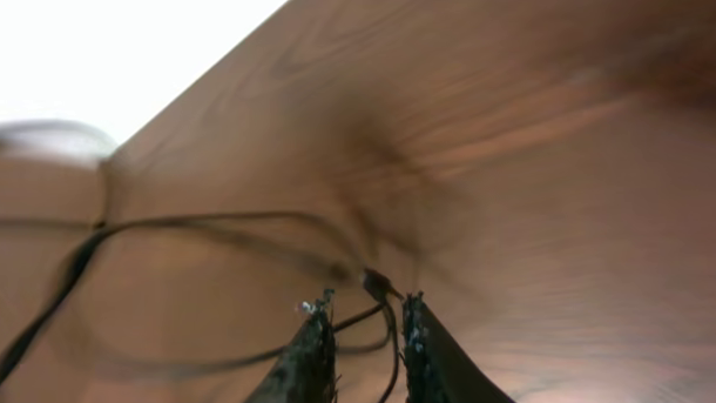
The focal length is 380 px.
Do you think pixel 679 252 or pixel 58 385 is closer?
pixel 679 252

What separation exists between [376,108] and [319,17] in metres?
0.185

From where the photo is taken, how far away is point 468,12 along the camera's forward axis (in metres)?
0.376

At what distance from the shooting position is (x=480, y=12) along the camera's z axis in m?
0.368

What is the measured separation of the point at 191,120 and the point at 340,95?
1.234 ft

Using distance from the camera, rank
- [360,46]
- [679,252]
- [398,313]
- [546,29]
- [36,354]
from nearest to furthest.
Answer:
[679,252], [546,29], [398,313], [360,46], [36,354]

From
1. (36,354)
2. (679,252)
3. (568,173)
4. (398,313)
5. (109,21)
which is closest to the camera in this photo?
(679,252)

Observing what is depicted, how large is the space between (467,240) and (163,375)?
1.946ft

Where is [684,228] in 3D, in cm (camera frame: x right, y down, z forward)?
(21.8, 1.8, 25.4)

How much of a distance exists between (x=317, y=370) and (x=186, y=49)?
710 mm

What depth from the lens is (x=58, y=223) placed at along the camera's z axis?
0.888m

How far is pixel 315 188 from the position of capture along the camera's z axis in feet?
1.571

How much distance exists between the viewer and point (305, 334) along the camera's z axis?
76 mm

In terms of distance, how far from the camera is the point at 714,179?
0.248 metres

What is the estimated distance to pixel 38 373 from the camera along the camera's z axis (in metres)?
0.795

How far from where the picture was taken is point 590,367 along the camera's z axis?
276 millimetres

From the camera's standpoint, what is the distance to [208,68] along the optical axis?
27.51 inches

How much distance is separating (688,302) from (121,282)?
0.925 meters

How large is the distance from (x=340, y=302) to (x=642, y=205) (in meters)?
0.295

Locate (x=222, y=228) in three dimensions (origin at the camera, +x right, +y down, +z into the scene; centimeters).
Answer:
(-21.4, 4.2, 59.8)

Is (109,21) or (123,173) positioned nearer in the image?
(109,21)

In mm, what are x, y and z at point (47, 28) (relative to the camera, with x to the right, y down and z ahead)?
(-477, -265, 572)
